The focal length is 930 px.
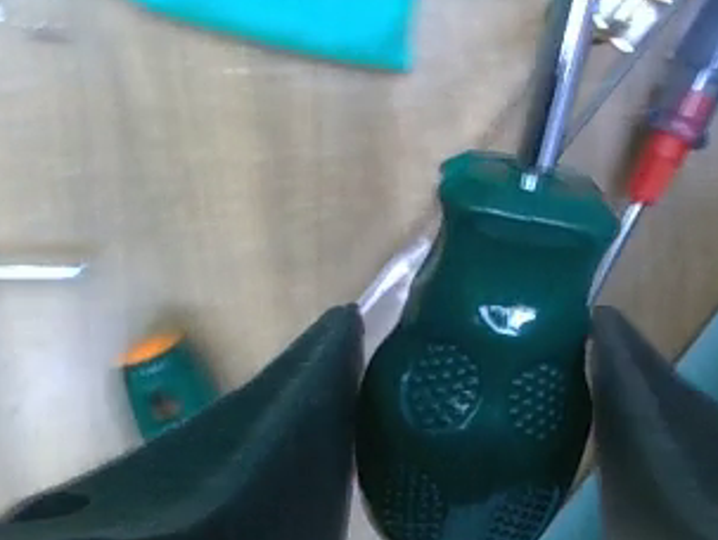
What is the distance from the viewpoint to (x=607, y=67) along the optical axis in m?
0.289

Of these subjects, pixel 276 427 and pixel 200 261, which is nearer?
pixel 276 427

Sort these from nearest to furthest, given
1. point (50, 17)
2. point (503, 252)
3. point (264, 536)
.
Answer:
1. point (264, 536)
2. point (503, 252)
3. point (50, 17)

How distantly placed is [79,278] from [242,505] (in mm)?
227

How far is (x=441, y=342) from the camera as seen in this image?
13.0cm

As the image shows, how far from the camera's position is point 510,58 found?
0.944 feet

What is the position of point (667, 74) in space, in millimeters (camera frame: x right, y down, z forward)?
(98, -62, 283)

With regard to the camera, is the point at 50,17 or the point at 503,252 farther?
the point at 50,17

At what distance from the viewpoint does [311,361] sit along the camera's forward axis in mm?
120

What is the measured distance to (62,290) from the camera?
11.65 inches

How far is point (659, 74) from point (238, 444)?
0.238m

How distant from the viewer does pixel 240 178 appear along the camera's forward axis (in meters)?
0.292

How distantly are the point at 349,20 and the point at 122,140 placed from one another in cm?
7.7

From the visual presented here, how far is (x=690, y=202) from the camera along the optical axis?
0.982 feet

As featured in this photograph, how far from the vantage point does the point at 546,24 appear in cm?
28.6

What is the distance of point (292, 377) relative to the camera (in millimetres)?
114

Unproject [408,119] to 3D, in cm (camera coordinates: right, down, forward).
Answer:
(1.6, -4.7, 29.0)

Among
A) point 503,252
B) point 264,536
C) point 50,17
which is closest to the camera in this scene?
point 264,536

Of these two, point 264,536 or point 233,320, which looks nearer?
point 264,536

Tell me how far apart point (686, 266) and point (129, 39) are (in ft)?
0.624

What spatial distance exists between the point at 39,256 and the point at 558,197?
0.672ft

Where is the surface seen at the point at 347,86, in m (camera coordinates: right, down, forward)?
(-0.003, -0.057, 0.287)

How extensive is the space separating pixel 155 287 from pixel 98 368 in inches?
1.18
